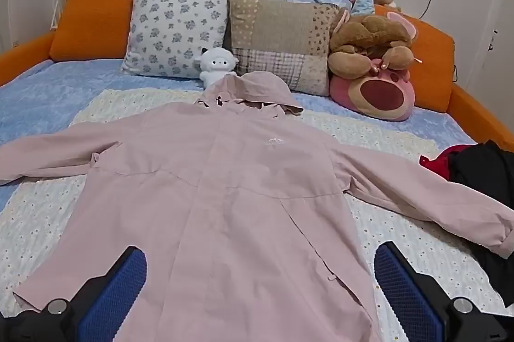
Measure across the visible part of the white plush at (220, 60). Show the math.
Physical size ≈ 13.3 cm
Edges: (200, 72), (233, 54)
Apparent size = √((233 - 200)² + (72 - 54)²) = 38 px
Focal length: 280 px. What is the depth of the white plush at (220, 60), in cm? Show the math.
Distance from the camera = focal length × physical size / apparent size = 280 × 13.3 / 38 = 98.0 cm
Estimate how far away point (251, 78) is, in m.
0.88
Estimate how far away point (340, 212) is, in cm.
48.6
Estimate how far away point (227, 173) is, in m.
0.57
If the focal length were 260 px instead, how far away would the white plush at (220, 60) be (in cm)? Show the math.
Distance from the camera = focal length × physical size / apparent size = 260 × 13.3 / 38 = 91.0 cm
